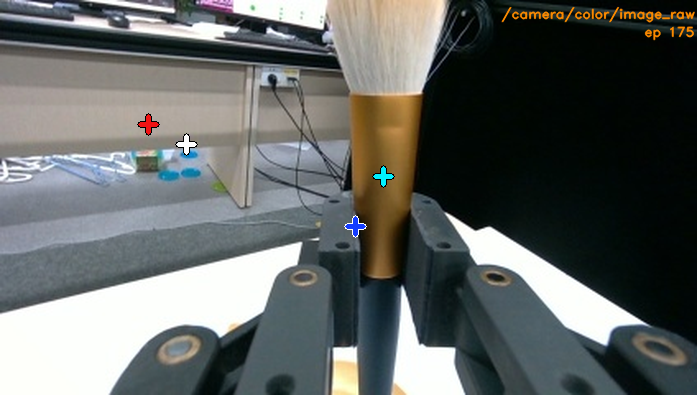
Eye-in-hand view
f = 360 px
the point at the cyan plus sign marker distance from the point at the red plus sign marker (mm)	1457
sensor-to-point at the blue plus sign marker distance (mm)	90
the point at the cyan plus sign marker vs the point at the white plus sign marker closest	point at the cyan plus sign marker
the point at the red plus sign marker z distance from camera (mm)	1313
